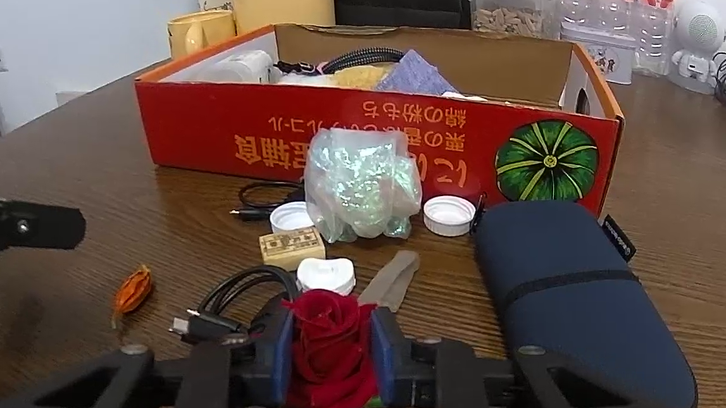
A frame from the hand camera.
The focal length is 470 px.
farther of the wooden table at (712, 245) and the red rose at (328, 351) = wooden table
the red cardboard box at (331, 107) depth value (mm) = 270
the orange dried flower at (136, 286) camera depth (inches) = 8.6
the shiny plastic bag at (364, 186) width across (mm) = 59
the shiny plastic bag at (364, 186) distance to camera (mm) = 226
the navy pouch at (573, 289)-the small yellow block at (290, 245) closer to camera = navy pouch
